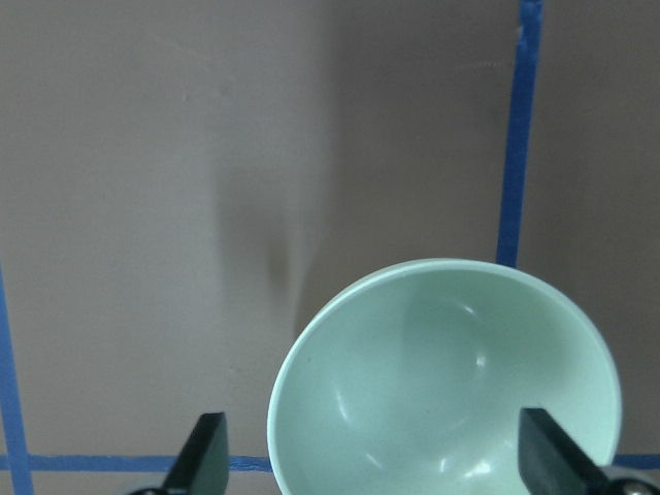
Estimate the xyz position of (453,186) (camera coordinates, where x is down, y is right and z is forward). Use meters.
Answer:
(-0.025, 0.047, 0.188)

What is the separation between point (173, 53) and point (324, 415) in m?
0.154

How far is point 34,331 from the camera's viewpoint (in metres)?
0.198

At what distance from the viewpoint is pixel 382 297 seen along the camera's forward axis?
0.199 m

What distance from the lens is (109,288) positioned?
0.638 ft

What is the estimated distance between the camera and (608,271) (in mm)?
197

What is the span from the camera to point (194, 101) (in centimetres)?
17.9

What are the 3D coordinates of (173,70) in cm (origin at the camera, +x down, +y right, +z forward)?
(-6.6, -5.8, 17.6)

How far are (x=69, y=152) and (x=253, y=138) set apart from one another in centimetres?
7.0

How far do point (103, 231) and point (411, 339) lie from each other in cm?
13.3

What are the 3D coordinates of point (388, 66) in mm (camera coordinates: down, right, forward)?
(-68, 21, 177)

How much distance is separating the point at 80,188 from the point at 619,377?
238 millimetres

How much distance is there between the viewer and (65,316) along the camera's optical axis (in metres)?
0.197

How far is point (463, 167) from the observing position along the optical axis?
187 millimetres

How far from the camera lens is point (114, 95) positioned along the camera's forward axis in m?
0.178

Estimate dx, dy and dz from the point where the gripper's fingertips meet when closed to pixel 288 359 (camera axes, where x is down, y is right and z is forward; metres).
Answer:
(-0.014, -0.030, 0.031)

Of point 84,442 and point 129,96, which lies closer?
point 129,96

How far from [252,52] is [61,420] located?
0.573 feet

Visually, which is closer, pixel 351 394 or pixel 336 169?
pixel 336 169

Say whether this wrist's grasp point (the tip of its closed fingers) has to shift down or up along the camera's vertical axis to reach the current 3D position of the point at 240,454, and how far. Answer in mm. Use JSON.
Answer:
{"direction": "down", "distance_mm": 34}

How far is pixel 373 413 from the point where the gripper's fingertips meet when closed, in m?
0.052

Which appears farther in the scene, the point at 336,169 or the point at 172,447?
the point at 172,447

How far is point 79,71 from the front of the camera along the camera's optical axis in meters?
0.175

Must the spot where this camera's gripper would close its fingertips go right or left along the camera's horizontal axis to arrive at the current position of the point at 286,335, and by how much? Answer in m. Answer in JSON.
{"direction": "left", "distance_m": 0.032}

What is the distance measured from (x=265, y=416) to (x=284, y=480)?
3.6 cm
